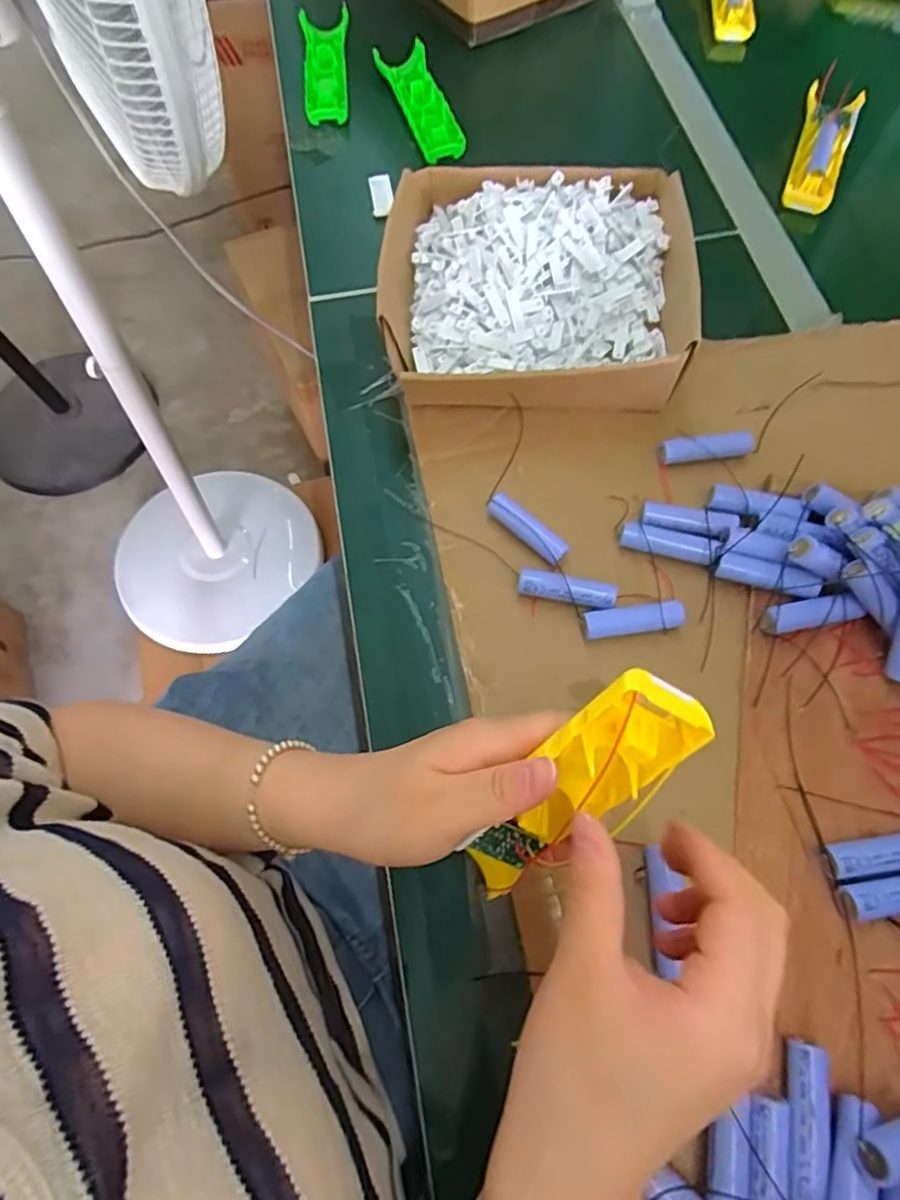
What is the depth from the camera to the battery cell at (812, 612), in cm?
41.2
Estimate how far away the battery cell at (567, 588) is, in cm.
43.8
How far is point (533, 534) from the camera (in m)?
0.446
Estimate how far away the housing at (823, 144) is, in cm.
62.9
